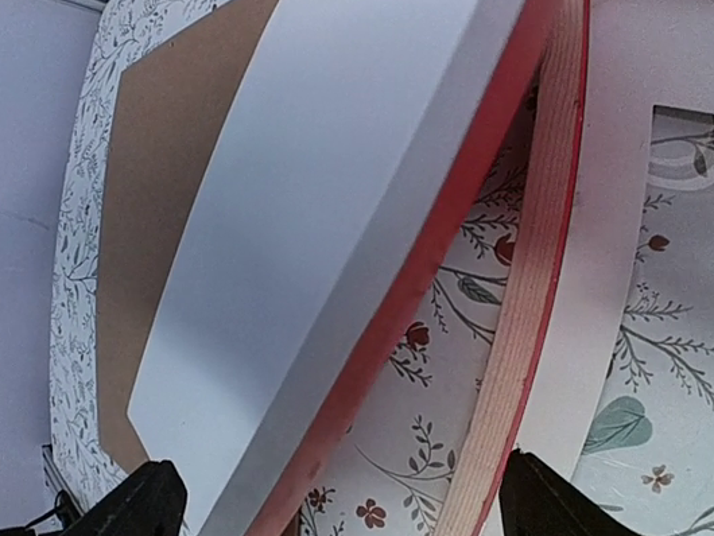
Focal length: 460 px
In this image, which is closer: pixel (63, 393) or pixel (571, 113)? From the camera's viewpoint, the closer of pixel (63, 393) and pixel (571, 113) is pixel (571, 113).
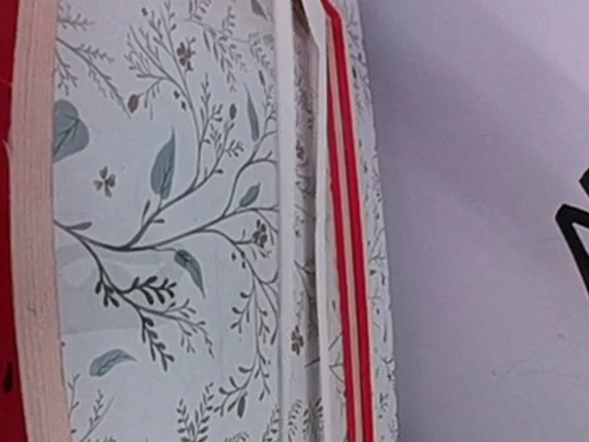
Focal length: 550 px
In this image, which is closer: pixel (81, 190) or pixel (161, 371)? From the camera's viewpoint, the closer of pixel (81, 190) and pixel (161, 371) is pixel (81, 190).
